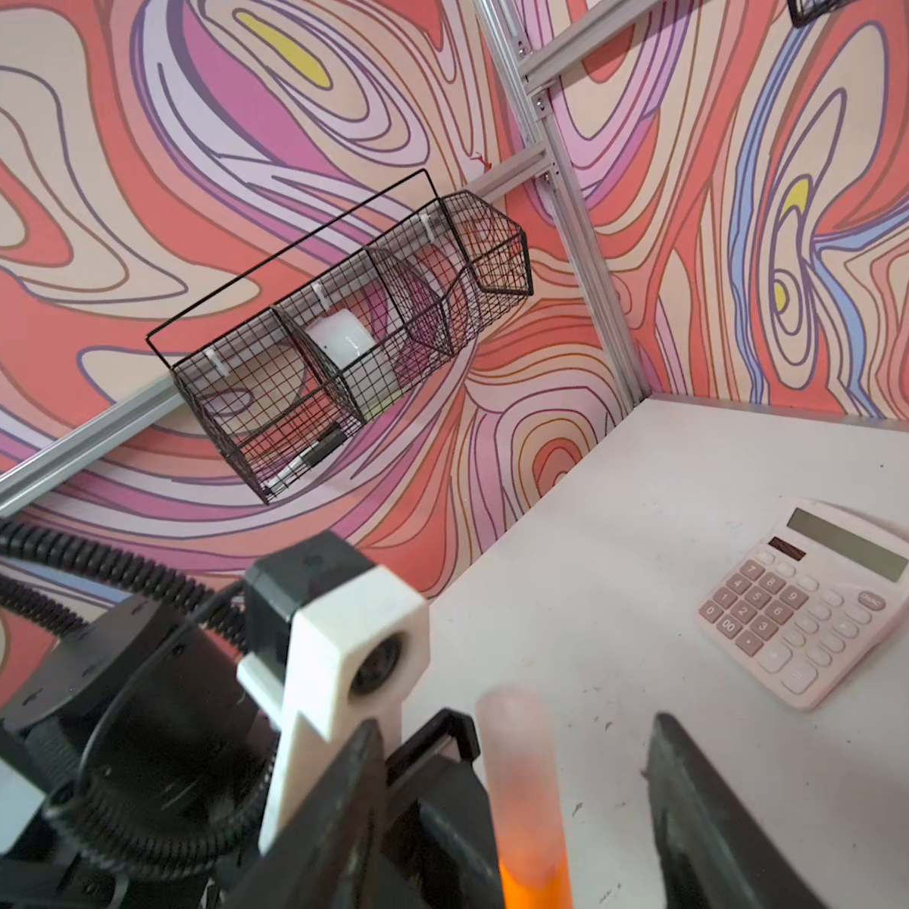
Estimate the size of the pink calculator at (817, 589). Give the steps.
Real size ~ 15.0 cm
Edge pixels: (751, 674), (871, 522)
Size in the image = sqrt((871 - 751)**2 + (674 - 522)**2) = 194 px
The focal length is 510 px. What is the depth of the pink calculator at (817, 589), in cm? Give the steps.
Distance = focal length * real size / size in the image = 510 * 15.0 / 194 = 39.4 cm
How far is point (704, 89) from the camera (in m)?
0.532
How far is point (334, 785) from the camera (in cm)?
7.6
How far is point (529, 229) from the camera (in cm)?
73.3
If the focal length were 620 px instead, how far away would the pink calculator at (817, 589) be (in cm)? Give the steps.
Distance = focal length * real size / size in the image = 620 * 15.0 / 194 = 47.9 cm
